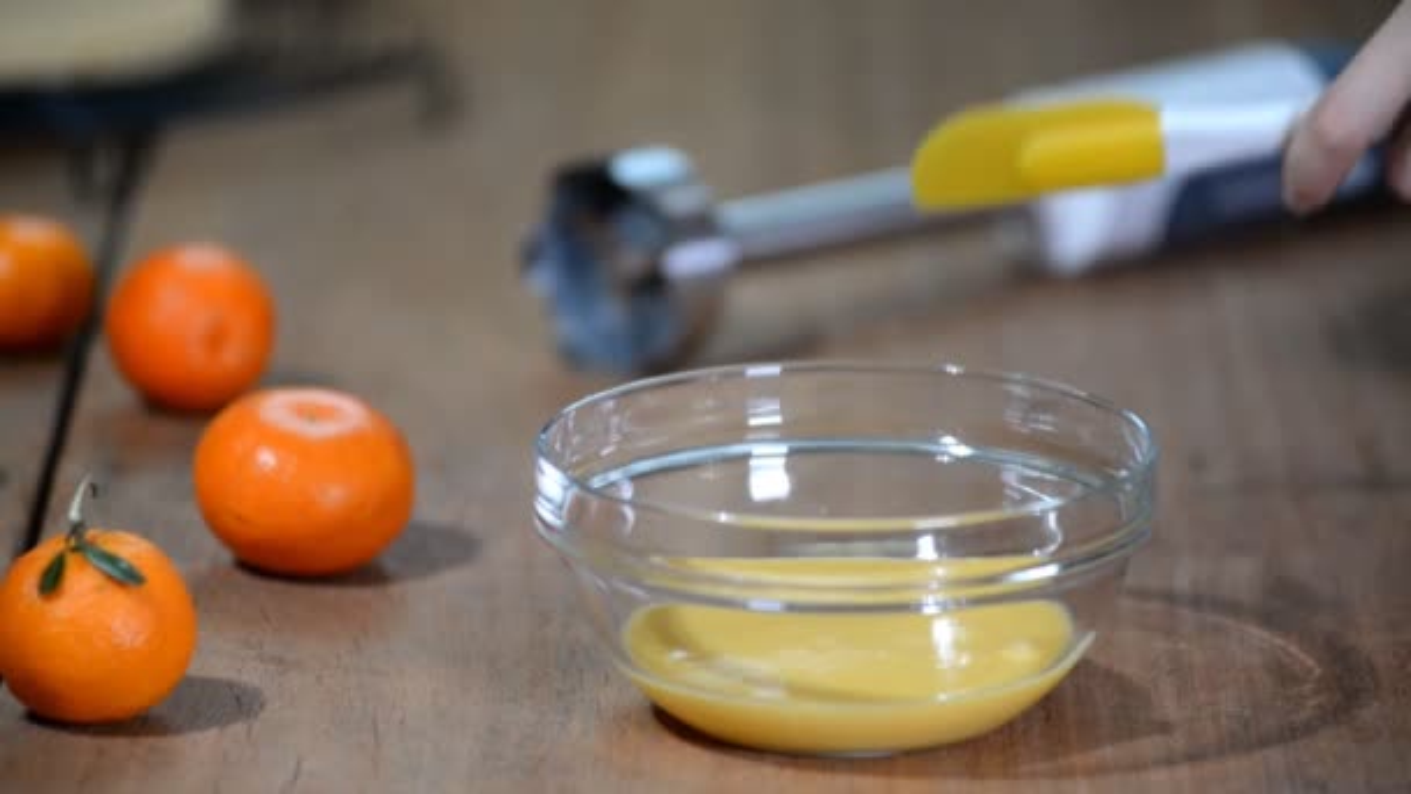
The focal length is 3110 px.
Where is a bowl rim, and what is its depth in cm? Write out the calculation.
Position in the image: (906, 523)
Edge pixels: (534, 449), (1152, 477)
Span in the image = √((1152 - 534)² + (477 - 449)²) = 619 px
Physical span ≈ 14.0 cm
Depth = focal length · physical span / span in the image = 3110 · 14.0 / 619 = 70.3 cm
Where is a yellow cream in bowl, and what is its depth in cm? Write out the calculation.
Position in the image: (850, 662)
Edge pixels: (632, 667), (1077, 658)
Span in the image = √((1077 - 632)² + (667 - 658)²) = 445 px
Physical span ≈ 9.9 cm
Depth = focal length · physical span / span in the image = 3110 · 9.9 / 445 = 69.2 cm
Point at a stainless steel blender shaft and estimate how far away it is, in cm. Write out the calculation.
Position in the image: (678, 249)
Edge pixels: (530, 282), (966, 217)
Span in the image = √((966 - 530)² + (282 - 217)²) = 441 px
Physical span ≈ 15.2 cm
Depth = focal length · physical span / span in the image = 3110 · 15.2 / 441 = 107.2 cm
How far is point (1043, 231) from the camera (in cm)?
113.3
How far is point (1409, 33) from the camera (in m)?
0.79
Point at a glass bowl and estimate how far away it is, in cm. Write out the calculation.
Position in the image: (845, 544)
Edge pixels: (539, 530), (1138, 544)
Span in the image = √((1138 - 539)² + (544 - 530)²) = 599 px
Physical span ≈ 13.5 cm
Depth = focal length · physical span / span in the image = 3110 · 13.5 / 599 = 70.1 cm
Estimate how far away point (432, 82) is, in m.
1.40
